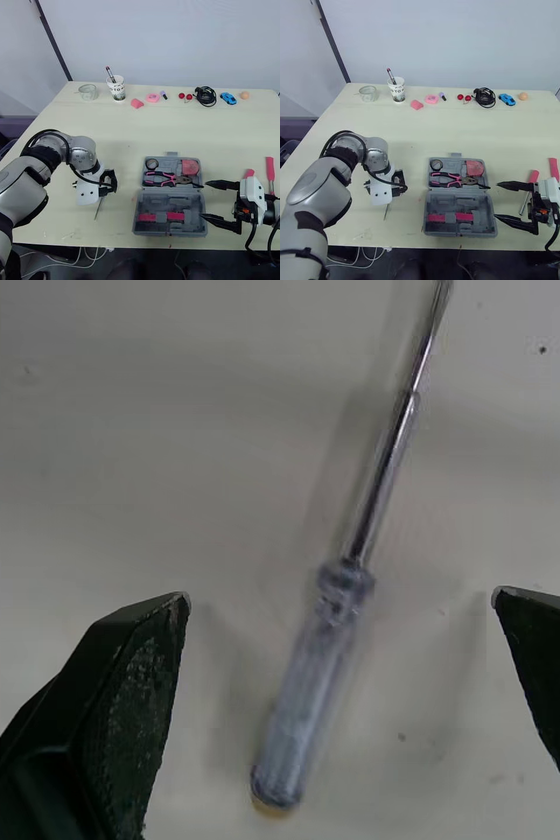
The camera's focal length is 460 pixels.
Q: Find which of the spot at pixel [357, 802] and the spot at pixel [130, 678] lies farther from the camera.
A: The spot at pixel [357, 802].
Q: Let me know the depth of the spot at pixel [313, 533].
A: 0.102 metres.
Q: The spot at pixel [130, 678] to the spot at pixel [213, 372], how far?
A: 0.062 metres.
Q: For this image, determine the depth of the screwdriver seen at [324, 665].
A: 0.107 metres.
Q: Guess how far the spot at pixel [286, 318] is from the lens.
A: 0.091 metres.
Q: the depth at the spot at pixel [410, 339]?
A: 0.090 metres.
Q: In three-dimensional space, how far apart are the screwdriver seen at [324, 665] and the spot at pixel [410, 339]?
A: 0.073 metres.
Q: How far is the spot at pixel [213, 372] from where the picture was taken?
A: 0.094 metres.
